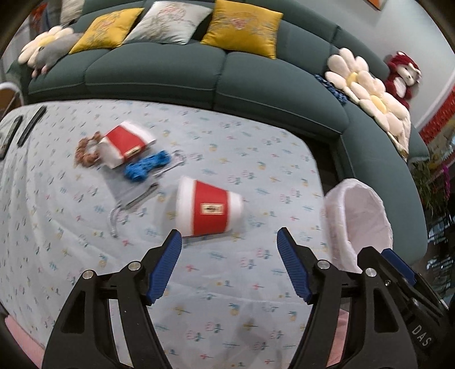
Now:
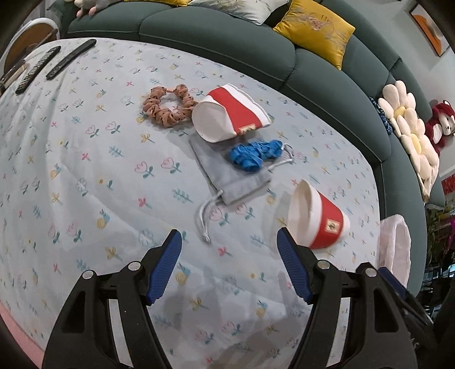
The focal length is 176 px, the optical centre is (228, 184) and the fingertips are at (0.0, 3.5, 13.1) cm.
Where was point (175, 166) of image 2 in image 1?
[95, 190]
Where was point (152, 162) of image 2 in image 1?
[83, 191]
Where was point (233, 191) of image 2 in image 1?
[127, 198]
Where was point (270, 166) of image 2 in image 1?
[157, 172]
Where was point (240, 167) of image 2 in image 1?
[132, 180]
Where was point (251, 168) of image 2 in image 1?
[137, 179]
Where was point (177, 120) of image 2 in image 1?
[95, 159]
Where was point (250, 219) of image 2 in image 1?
[144, 216]
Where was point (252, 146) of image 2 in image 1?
[139, 162]
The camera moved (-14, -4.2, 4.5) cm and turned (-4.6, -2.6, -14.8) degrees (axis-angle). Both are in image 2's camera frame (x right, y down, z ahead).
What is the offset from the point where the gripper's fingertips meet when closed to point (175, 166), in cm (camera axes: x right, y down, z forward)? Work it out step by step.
Match in image 1: (95, 190)
Lens distortion: too large to triangulate
Estimated depth: about 18.7 cm
Right of the camera: about -5.8 cm
Down from the camera: about -2.0 cm
From the fingertips = (right, down, depth) - fingertips = (-5.8, -2.0, 18.7) - (0.0, 3.5, 13.1) = (-5.8, -5.5, 5.6) cm
Between the fingers? no
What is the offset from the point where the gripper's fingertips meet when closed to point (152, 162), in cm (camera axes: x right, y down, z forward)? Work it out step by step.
Match in image 1: (83, 191)
Lens distortion: too large to triangulate
Estimated depth: about 18.0 cm
Right of the camera: about -8.4 cm
Down from the camera: about -2.5 cm
From the fingertips = (right, down, depth) - fingertips = (-8.4, -2.5, 18.0) - (0.0, 3.5, 13.1) = (-8.4, -6.0, 4.9) cm
Between the fingers? no
